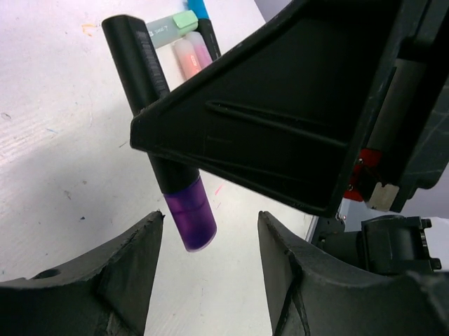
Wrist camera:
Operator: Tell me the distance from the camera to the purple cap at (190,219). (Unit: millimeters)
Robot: About 124 mm.
